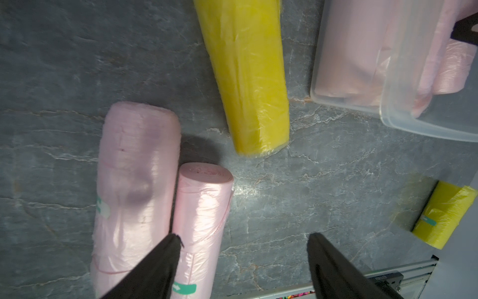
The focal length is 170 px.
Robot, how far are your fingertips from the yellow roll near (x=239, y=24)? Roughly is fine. 120 mm
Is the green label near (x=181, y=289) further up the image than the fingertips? No
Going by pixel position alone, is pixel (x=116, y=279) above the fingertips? No
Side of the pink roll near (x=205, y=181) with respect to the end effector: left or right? Left
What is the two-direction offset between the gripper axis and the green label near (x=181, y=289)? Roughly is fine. 52 mm to the left and 82 mm down
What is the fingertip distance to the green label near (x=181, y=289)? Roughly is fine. 98 mm
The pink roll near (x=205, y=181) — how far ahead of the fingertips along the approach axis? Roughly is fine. 43 mm
